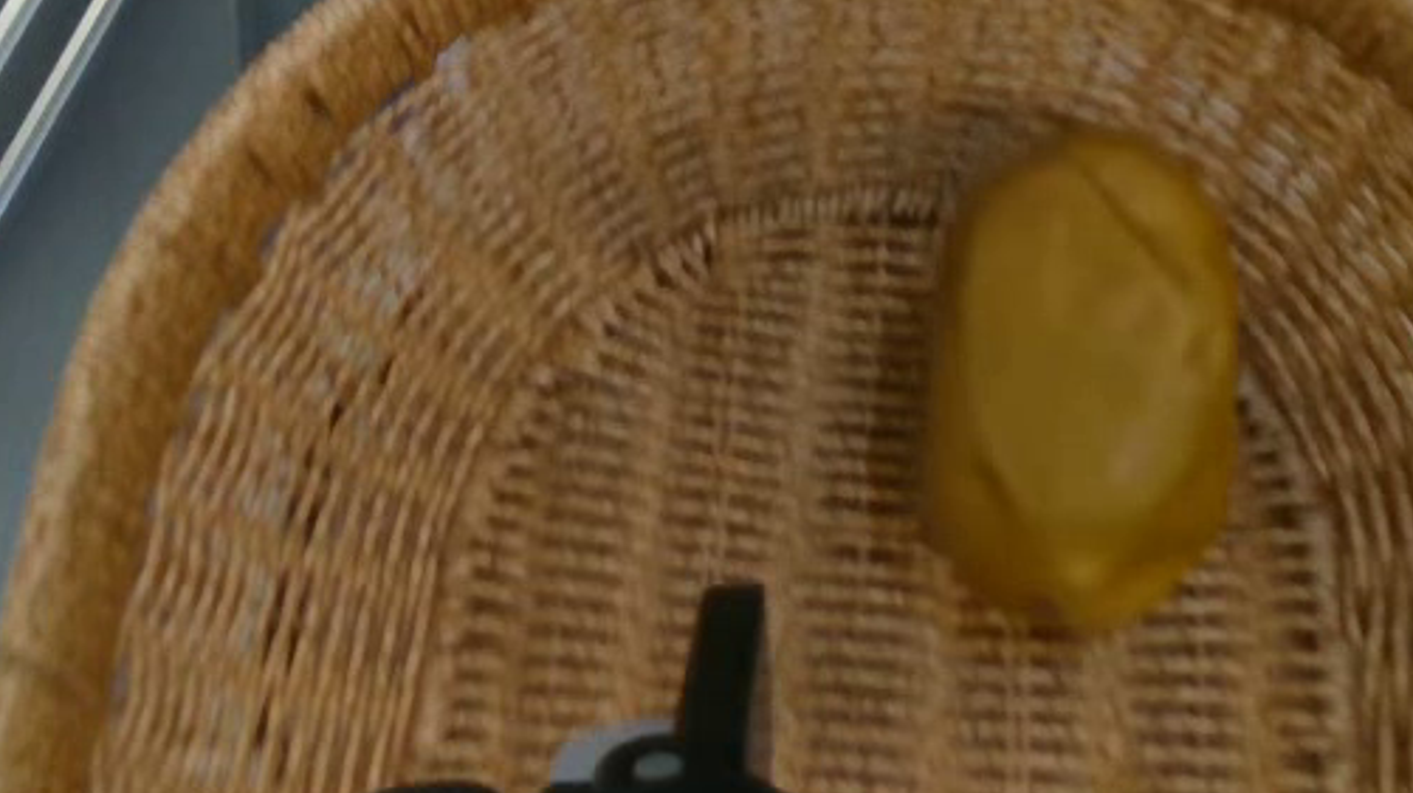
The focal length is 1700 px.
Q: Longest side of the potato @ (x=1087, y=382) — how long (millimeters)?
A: 89 millimetres
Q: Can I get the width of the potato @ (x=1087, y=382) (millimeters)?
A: 51 millimetres
